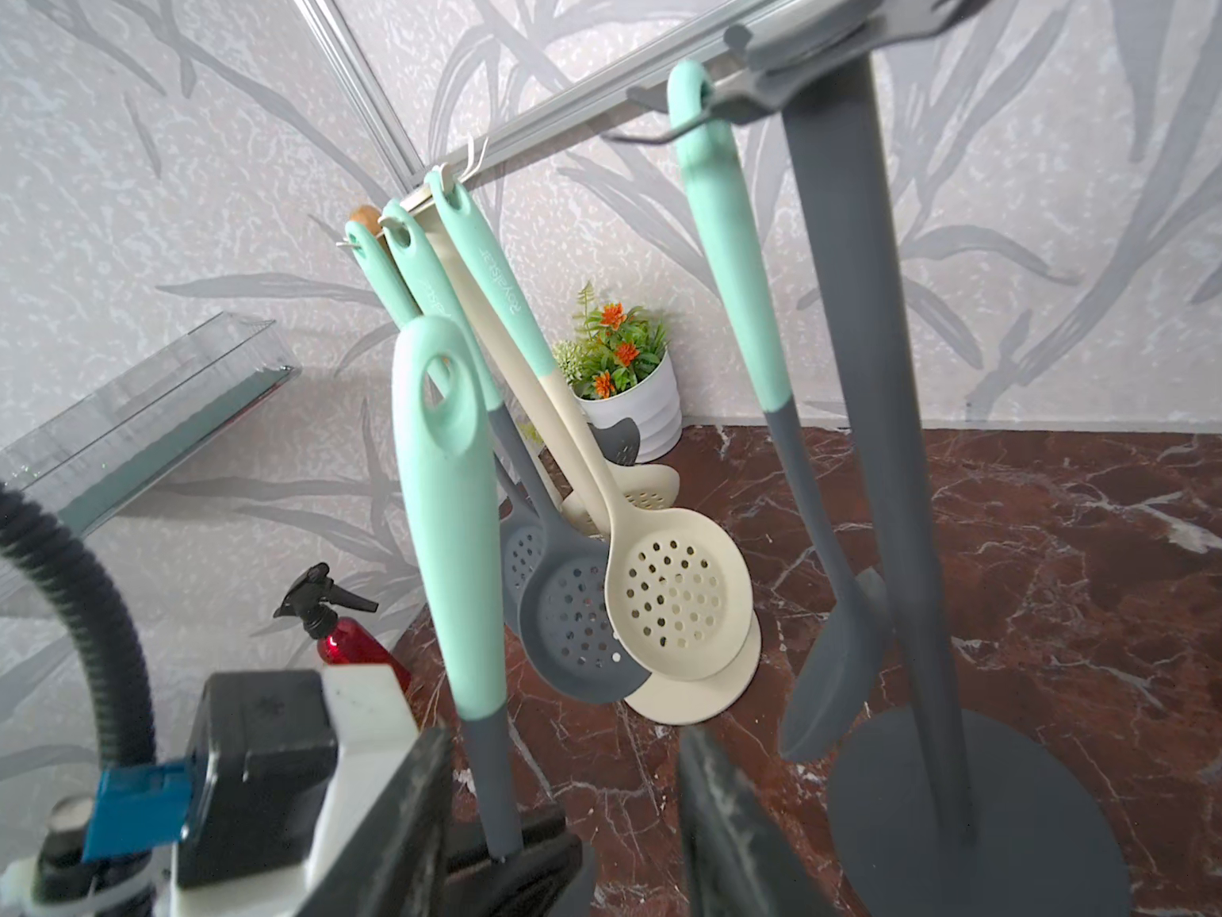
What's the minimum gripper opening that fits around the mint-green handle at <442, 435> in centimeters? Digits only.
1.9

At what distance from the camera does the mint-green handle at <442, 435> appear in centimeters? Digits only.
10.7

